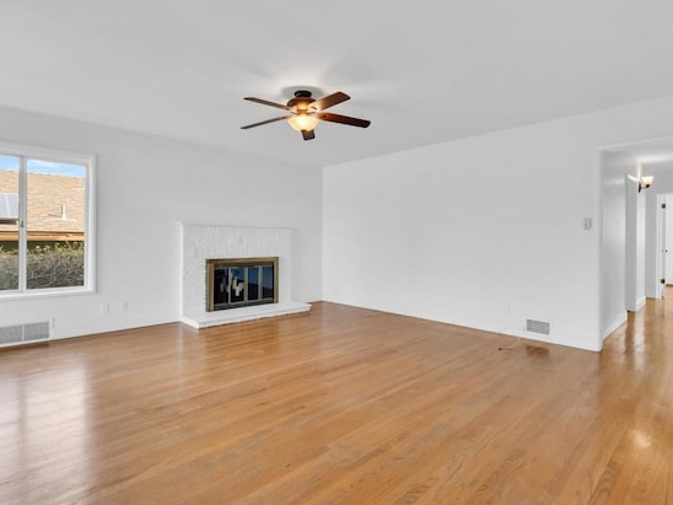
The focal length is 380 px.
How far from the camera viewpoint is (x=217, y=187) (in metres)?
5.95

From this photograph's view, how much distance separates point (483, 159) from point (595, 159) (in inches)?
50.4

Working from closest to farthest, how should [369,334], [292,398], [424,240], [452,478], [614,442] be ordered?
[452,478], [614,442], [292,398], [369,334], [424,240]

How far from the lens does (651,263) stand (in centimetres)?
751

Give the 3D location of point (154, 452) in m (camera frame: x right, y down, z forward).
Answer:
(-1.05, 1.15, 2.16)

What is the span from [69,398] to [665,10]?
15.9ft

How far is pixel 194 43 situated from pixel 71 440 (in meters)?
2.76

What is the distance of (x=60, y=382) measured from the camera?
125 inches

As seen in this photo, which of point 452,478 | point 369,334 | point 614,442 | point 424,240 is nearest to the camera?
point 452,478

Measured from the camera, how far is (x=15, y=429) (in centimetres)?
239

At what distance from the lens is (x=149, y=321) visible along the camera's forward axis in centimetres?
523

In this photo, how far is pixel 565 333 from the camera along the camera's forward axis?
4478 millimetres

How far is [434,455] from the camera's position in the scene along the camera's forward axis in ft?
7.17

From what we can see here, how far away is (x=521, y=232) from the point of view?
190 inches

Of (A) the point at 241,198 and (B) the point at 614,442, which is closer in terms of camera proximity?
(B) the point at 614,442

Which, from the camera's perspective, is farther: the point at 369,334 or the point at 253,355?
the point at 369,334

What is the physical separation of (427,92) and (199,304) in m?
4.20

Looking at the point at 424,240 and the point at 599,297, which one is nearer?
the point at 599,297

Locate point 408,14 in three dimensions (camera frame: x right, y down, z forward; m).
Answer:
(0.45, -1.50, 2.42)

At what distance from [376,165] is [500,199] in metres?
2.26

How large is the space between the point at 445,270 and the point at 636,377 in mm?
2551

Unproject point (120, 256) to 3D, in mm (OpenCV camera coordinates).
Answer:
(-2839, 49, 4962)

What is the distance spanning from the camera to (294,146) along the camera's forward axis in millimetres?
5792
